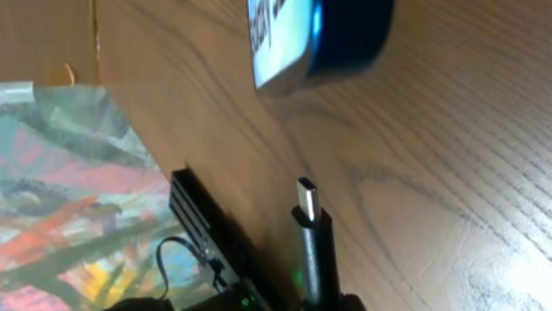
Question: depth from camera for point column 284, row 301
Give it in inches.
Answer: 15 in

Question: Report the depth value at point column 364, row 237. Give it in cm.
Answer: 29 cm

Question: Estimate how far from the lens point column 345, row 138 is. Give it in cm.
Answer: 29 cm

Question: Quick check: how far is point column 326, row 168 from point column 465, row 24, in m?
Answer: 0.14 m

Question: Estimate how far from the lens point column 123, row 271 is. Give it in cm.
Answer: 112 cm

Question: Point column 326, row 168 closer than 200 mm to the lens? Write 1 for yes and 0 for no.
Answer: 0

